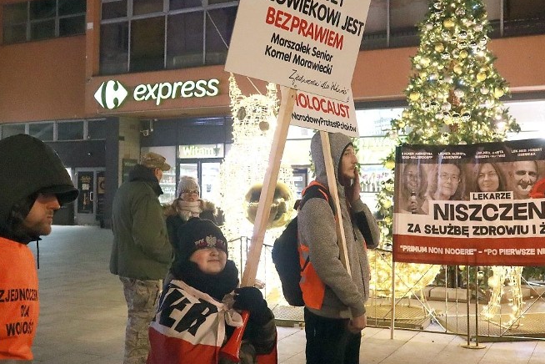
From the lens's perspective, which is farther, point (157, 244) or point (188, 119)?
point (188, 119)

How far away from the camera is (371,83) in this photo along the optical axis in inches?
696

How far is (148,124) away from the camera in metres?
23.6

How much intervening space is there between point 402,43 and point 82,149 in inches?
577

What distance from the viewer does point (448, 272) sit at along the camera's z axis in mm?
9348

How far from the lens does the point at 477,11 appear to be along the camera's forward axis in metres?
9.15

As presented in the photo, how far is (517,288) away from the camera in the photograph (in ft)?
24.7

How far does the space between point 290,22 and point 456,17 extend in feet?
20.6

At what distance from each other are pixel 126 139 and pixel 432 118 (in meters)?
16.4

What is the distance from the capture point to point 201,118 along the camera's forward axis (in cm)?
2246

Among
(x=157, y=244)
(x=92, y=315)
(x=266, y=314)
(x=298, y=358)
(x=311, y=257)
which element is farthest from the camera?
(x=92, y=315)

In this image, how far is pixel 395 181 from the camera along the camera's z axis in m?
6.89

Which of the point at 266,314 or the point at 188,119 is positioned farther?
the point at 188,119

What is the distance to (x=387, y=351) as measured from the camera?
6654mm

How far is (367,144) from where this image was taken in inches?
728

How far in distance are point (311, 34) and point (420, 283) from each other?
531 cm

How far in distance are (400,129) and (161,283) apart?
5.35 m

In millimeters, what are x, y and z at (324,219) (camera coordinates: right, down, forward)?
(320, 227, 3629)

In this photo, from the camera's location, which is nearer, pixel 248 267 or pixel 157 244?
pixel 248 267

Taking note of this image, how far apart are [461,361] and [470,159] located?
217cm

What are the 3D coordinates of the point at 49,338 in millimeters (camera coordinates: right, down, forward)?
(-2671, 1871, 7140)

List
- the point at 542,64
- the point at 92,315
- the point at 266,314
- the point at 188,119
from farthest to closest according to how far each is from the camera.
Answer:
the point at 188,119 → the point at 542,64 → the point at 92,315 → the point at 266,314

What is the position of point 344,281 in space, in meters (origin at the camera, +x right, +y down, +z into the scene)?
(0.43, 0.59, 3.53)
